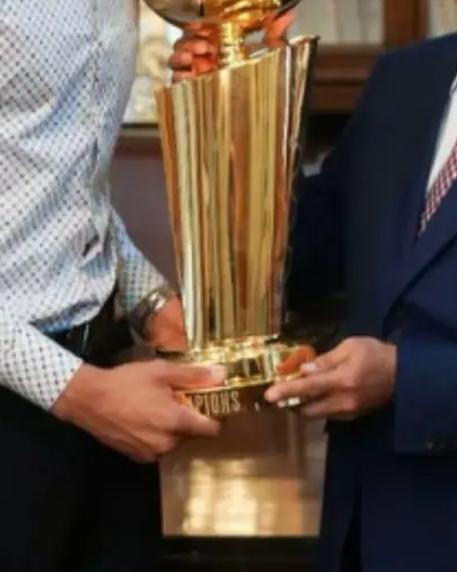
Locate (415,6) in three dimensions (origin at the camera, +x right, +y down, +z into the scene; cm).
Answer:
(43, -64, 367)

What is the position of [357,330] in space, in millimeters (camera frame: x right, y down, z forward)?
(122, 41, 1530)

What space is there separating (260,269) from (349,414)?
0.19 metres

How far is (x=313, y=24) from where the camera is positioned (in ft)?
12.5

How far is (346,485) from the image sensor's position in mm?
1538

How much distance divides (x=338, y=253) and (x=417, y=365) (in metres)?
0.34

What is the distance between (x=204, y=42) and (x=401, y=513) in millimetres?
477

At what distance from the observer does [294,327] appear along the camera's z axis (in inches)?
65.3

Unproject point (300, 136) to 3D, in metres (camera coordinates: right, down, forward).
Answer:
(0.07, -0.14, 1.54)

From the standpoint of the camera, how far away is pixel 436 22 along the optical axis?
12.1 ft

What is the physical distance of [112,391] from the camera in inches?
55.2

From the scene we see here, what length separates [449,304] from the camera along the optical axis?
1.44 m

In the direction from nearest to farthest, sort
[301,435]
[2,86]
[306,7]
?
[2,86], [301,435], [306,7]

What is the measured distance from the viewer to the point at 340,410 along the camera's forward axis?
1413 millimetres

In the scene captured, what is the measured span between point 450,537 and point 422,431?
12 centimetres

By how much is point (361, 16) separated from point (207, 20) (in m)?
2.27

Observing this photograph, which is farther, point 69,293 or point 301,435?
point 301,435

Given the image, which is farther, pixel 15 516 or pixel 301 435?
pixel 301 435

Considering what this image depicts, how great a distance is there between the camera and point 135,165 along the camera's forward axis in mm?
3694

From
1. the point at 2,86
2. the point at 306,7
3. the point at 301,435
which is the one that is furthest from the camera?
the point at 306,7

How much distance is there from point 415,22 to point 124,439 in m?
2.43

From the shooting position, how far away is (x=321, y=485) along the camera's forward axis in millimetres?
2102
